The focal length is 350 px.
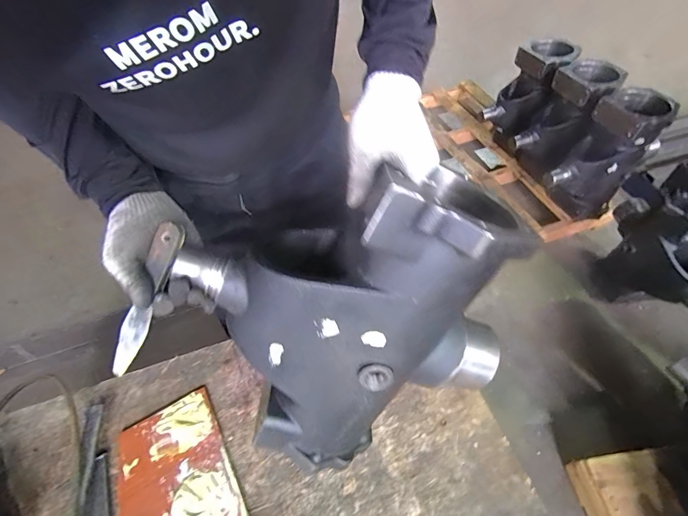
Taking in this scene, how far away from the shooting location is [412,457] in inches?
22.50

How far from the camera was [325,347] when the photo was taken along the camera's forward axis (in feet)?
1.281

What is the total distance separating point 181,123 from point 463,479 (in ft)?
2.072

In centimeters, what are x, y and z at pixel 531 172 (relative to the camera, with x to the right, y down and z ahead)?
(79.6, -36.3, 150.5)

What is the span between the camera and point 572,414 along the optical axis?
101.7 cm

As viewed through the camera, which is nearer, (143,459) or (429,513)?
(429,513)

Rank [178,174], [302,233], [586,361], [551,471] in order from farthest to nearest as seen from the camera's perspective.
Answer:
[586,361], [551,471], [178,174], [302,233]

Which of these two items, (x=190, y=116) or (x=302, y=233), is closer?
(x=190, y=116)

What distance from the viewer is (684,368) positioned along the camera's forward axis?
77.4 centimetres

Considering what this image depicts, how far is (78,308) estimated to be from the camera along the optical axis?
1431mm

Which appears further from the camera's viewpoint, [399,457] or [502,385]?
[502,385]

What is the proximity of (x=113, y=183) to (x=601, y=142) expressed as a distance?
1.362 m

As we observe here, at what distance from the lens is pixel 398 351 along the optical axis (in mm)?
389

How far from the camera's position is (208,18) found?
0.767ft

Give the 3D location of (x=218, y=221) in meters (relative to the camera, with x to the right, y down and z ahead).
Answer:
(-0.206, -0.059, 0.579)

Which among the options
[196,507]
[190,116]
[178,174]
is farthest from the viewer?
[196,507]

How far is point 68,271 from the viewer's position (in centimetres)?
157.9

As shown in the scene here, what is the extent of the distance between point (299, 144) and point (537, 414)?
41.45 inches

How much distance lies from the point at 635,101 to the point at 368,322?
49.74 inches

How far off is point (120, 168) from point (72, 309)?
1358 millimetres

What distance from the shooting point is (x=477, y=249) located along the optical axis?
0.970 feet

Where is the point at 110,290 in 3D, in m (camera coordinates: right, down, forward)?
(-1.061, 0.149, 1.610)
